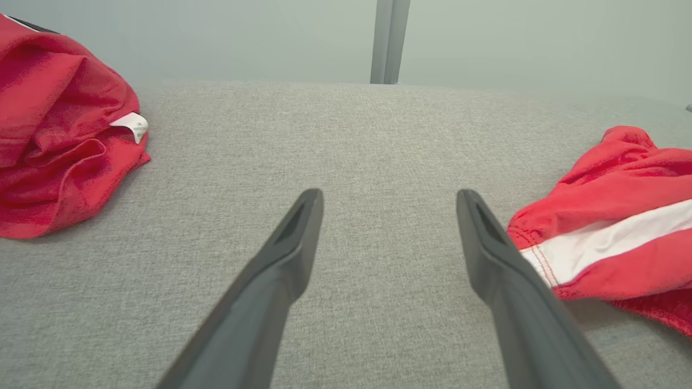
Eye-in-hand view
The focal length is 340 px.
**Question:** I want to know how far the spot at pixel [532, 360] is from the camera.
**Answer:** The spot at pixel [532, 360] sits about 2.3 inches away.

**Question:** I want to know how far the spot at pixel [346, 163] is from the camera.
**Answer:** The spot at pixel [346, 163] sits about 11.3 inches away.

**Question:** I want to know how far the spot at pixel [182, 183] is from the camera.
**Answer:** The spot at pixel [182, 183] sits about 10.3 inches away.

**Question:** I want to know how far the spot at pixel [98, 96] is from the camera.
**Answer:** The spot at pixel [98, 96] sits about 10.5 inches away.

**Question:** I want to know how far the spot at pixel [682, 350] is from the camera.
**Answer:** The spot at pixel [682, 350] sits about 7.1 inches away.

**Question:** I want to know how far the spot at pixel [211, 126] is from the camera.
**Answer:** The spot at pixel [211, 126] sits about 12.8 inches away.

